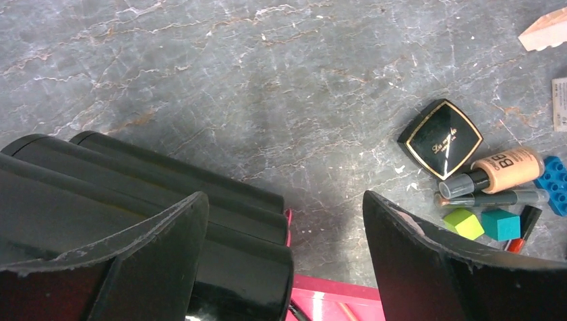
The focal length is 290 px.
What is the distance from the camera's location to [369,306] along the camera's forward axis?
20.6 centimetres

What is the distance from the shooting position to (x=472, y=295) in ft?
0.195

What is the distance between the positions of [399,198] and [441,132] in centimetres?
8.2

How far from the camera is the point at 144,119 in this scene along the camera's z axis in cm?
29.6

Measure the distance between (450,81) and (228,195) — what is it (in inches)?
10.05

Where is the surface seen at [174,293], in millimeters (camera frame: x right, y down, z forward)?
(-39, 48, 104)

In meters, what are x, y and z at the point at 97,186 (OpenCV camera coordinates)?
(-0.103, 0.014, 0.162)

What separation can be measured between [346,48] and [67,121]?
29.0cm

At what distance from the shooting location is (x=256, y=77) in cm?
29.4

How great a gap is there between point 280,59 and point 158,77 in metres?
0.122

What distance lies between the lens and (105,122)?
29.5 centimetres

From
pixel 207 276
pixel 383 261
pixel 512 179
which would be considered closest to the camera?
pixel 383 261

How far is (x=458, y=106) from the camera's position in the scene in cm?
30.7

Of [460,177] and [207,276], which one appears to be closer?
[207,276]

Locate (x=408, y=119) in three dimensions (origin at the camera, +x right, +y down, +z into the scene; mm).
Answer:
(133, -43, 306)

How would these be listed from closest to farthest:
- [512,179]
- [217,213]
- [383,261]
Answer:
[383,261], [217,213], [512,179]

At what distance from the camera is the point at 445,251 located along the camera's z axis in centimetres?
7.3

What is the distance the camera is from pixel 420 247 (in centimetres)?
8.3

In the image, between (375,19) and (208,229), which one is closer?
(208,229)

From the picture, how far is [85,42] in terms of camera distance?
11.15 inches

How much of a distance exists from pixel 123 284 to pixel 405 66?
1.012ft

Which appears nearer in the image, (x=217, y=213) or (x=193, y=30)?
(x=217, y=213)

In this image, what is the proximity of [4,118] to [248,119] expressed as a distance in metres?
0.241
